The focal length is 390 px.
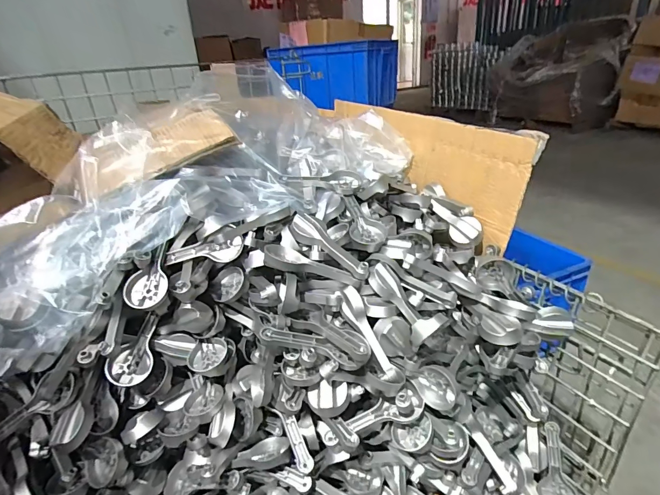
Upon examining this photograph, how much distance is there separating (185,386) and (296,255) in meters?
0.28

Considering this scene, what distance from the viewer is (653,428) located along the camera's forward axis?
0.87 meters

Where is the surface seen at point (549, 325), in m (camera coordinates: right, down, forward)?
(0.330, 0.118, 0.579)

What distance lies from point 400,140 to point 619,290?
42.74 inches

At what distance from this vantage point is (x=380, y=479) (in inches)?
21.56

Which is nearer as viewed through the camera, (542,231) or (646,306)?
(646,306)

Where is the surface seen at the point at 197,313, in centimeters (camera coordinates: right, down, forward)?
(-18.9, 9.5, 55.0)

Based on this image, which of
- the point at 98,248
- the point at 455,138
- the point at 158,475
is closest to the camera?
the point at 98,248

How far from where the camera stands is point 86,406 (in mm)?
513

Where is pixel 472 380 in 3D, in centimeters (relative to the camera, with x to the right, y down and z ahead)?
(22.8, 21.3, 61.6)

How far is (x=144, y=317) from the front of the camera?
0.57m

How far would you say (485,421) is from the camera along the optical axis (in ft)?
2.09

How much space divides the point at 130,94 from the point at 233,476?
0.88 metres

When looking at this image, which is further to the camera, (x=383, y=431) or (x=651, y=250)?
(x=651, y=250)

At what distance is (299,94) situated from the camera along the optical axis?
89.0 cm

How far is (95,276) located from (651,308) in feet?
5.04

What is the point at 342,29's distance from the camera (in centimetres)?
203.1

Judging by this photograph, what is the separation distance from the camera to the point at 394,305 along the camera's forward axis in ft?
1.80

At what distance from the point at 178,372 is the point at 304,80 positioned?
140.0cm

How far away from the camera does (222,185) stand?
2.047 ft

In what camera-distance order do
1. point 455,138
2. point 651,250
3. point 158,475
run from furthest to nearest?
point 651,250
point 455,138
point 158,475

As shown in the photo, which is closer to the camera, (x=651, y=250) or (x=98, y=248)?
(x=98, y=248)

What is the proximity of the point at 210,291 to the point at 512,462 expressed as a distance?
0.55 metres
